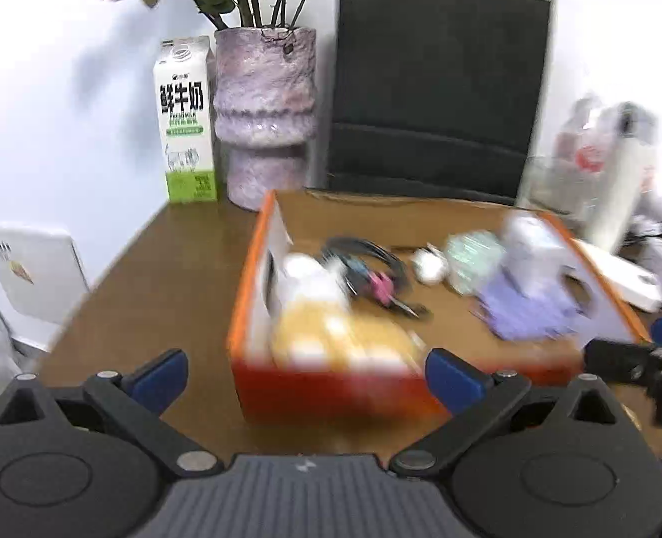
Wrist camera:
<question>distance camera the green-white packet seen at column 471, row 260
(in cm)</question>
<answer>Somewhere near 35 cm.</answer>
<question>Find the distance between the milk carton seen at column 186, row 120 and the camera. (in cm)</question>
<answer>I'd say 43 cm.</answer>
<question>Is the orange-rimmed cardboard box seen at column 244, row 295 more distant from the camera than 48 cm? True or false?</question>
<answer>false</answer>
<question>Please report the distance between the lens and the white box seen at column 532, row 250. (in cm)</question>
<answer>Depth: 34 cm.</answer>
<question>Depth estimate for point column 409, row 438, please. (in cm)</question>
<answer>The camera is 24 cm from point column 409, row 438.</answer>
<question>Please estimate how far the purple cloth seen at column 527, row 310 lies from the white box seen at column 532, row 250. (in cm)</question>
<answer>Around 6 cm.</answer>
<question>How much farther from the camera is the purple cloth seen at column 527, row 310 than point column 299, row 474 (cm)?</question>
<answer>It's 29 cm farther away.</answer>
<question>Which of point column 401, row 2 and point column 556, row 191 is the camera farther from?</question>
<answer>It's point column 556, row 191.</answer>
